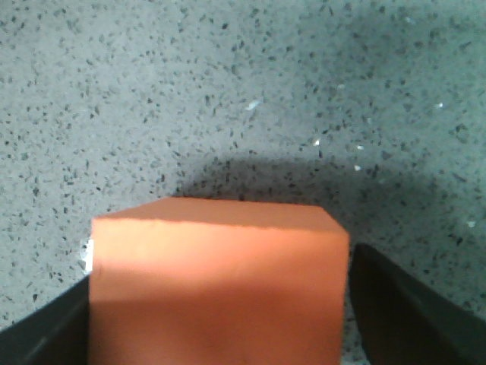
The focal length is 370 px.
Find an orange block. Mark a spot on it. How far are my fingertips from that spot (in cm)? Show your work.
Where the fingertips would meet: pixel (250, 276), depth ≈ 11.7 cm
Orange block: pixel (216, 282), depth ≈ 8.5 cm
Ahead = object depth − fingertip depth = 8.5 − 11.7 = -3.2 cm
Right of the fingertips ≈ -0.8 cm
Down from the fingertips ≈ -0.7 cm
Total distance = √(ahead² + right² + down²) = √((-3.2)² + (-0.8)² + (-0.7)²) = 3.4 cm
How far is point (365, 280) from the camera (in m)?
0.10
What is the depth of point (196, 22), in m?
0.15
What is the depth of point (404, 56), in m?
0.14
